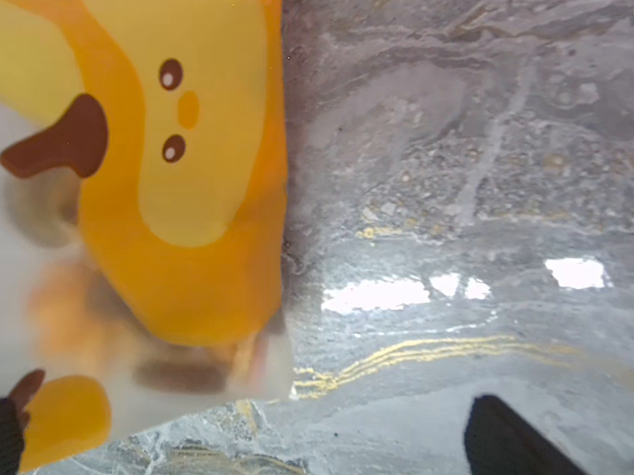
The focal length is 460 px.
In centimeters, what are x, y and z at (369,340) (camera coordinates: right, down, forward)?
(1.8, 3.6, 19.4)

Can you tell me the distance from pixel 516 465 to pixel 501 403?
11 millimetres

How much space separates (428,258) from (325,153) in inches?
2.02

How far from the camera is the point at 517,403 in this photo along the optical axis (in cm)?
18.9

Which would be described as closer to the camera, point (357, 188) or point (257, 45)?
point (257, 45)

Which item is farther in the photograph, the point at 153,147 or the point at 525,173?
the point at 525,173

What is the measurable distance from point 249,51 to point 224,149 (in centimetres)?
3.0

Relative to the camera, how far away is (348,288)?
0.622ft

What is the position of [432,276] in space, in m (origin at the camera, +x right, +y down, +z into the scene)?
(0.040, 0.012, 0.181)

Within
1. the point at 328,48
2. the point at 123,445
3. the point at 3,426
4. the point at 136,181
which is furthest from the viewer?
the point at 123,445

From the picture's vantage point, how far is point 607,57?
15.0 cm

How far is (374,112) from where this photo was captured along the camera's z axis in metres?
0.167

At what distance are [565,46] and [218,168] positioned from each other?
0.113 meters

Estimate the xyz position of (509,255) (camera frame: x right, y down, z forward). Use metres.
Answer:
(0.063, 0.004, 0.174)

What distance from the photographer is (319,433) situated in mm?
211

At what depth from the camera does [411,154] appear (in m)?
0.169

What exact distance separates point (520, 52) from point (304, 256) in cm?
10.0

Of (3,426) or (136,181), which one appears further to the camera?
(136,181)

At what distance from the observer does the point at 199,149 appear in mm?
132

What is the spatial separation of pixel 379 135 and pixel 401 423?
0.106 m

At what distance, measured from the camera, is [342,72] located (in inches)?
6.49

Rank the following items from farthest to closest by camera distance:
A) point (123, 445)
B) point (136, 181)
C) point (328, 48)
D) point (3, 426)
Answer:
point (123, 445)
point (328, 48)
point (136, 181)
point (3, 426)

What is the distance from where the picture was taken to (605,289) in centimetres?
17.1
